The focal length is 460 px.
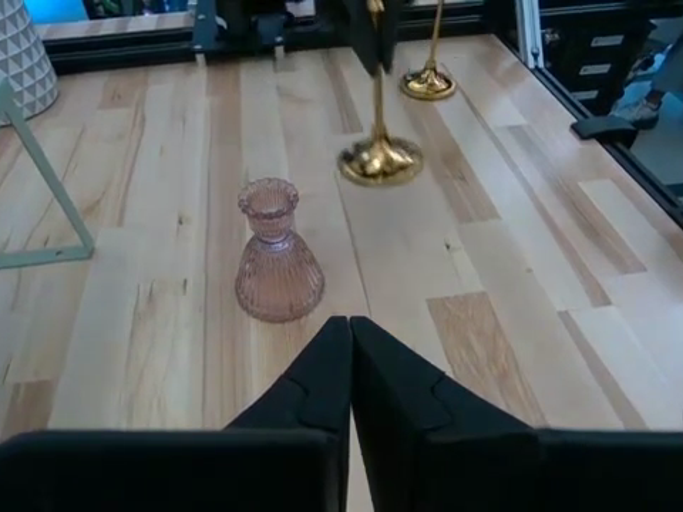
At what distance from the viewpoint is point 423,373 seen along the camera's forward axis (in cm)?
7.6

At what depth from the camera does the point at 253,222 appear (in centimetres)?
29.3

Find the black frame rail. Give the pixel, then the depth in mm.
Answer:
(137,36), 642 mm

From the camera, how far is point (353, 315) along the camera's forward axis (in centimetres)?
34.3

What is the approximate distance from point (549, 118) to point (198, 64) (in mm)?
450

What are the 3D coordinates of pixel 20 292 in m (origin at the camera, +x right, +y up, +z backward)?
(-0.260, -0.029, -0.353)

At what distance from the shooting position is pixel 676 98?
2219 millimetres

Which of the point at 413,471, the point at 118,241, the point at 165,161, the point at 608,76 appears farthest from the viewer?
the point at 608,76

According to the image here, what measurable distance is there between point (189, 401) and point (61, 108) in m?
0.452

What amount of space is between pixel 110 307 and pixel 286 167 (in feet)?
0.710

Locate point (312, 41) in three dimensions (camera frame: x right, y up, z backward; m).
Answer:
(-0.042, 0.300, -0.645)

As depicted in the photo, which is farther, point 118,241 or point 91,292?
point 118,241

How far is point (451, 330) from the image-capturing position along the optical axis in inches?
13.17

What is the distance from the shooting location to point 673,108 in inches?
85.47

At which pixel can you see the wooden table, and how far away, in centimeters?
(520,286), 36.3 centimeters

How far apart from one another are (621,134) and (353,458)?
0.438 m

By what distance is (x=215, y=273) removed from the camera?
0.368 meters

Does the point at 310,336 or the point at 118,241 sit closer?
the point at 310,336

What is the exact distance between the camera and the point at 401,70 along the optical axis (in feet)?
1.985
